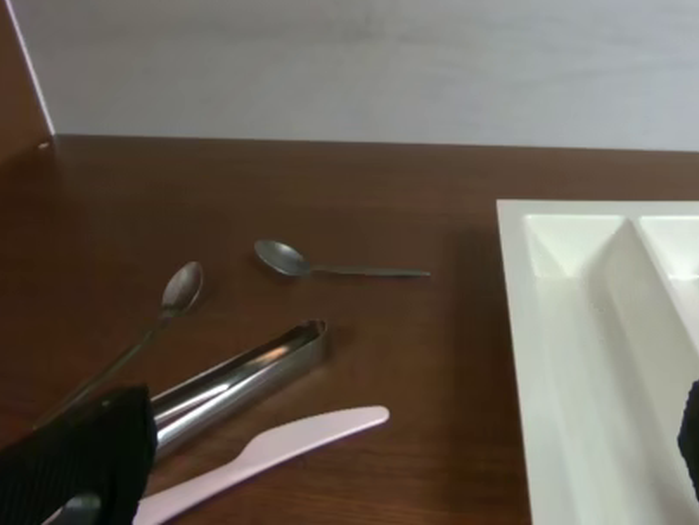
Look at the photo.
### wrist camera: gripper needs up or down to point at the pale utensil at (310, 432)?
Down

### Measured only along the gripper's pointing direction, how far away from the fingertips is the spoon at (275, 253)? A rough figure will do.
0.29 m

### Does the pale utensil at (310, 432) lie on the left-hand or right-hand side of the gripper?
Left

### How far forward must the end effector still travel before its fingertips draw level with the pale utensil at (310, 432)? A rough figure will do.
0.14 m

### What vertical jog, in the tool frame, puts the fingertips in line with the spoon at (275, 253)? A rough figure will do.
Down 0.14 m

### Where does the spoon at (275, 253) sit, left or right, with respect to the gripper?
Left

